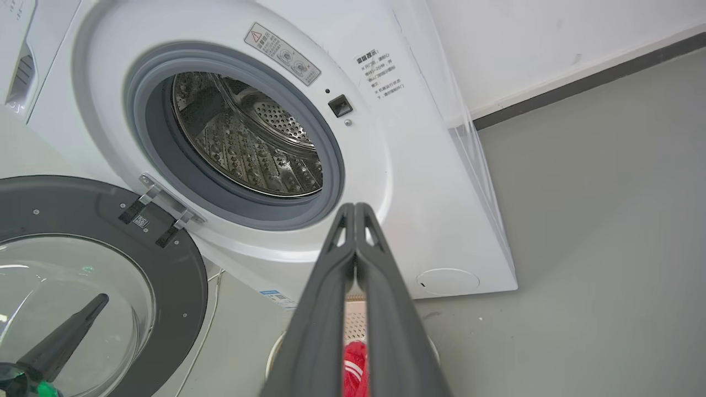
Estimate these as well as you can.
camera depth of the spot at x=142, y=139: 42.4 cm.
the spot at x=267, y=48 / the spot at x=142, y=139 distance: 28.7 cm.
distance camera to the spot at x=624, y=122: 63.1 cm.
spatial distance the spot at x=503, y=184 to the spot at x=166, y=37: 76.6 cm.
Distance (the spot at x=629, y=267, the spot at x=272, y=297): 78.6 cm.
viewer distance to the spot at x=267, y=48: 28.8 cm.
